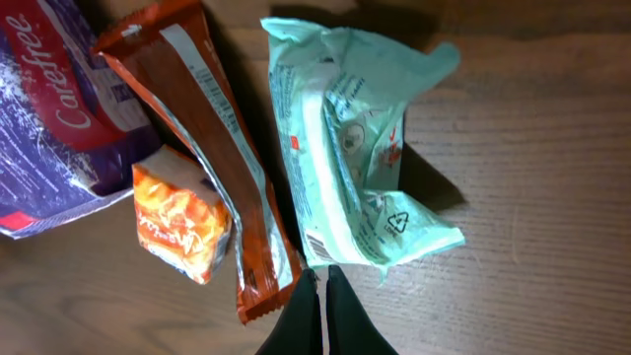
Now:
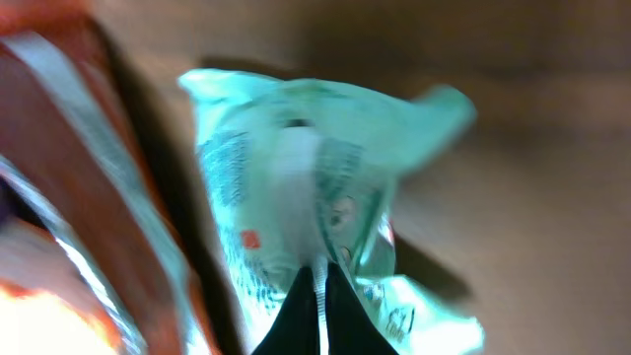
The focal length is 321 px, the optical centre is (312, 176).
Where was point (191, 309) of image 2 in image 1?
[272, 210]
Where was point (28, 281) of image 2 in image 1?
[177, 184]
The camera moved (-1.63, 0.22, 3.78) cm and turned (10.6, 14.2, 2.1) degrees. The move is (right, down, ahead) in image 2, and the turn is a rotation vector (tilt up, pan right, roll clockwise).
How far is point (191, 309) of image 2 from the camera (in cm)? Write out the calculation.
Match in image 1: (272, 210)
Lens distortion: small
With the camera's turn undone = (272, 210) rotated by (-10.6, -14.2, -2.1) degrees = (186, 280)
Parallax in y = 280 - 309 = -29 px
Pixels from centre = 280 - 176 = 104 px
Depth = (focal length * move down - pixels from centre * move ahead) / parallax = (321 * 0.22 - 104 * 3.78) / (-29) = (70.62 - 393.12) / (-29) = -322.5 / (-29) = 11.1 cm
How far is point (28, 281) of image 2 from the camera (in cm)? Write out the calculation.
Match in image 1: (177, 184)
Lens distortion: small
With the camera's turn undone = (177, 184) rotated by (-10.6, -14.2, -2.1) degrees = (66, 258)
Parallax in x = 66 - 28 = 38 px
Pixels from centre = 66 - 312 = -246 px
Depth = (focal length * move right - pixels from centre * move ahead) / parallax = (321 * (-1.63) - (-246) * 3.78) / 38 = (-523.23 - (-929.88)) / 38 = 406.65 / 38 = 10.7 cm
